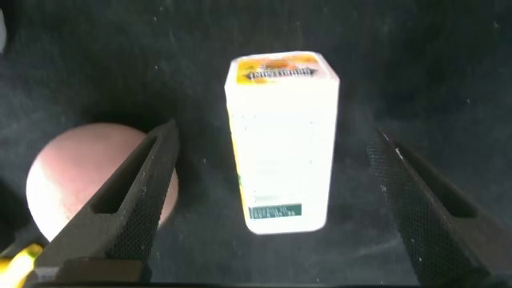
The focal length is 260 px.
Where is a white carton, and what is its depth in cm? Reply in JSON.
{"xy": [282, 84], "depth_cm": 8.8}
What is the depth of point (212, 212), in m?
0.172
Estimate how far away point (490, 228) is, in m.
0.072
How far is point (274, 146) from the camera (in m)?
0.100
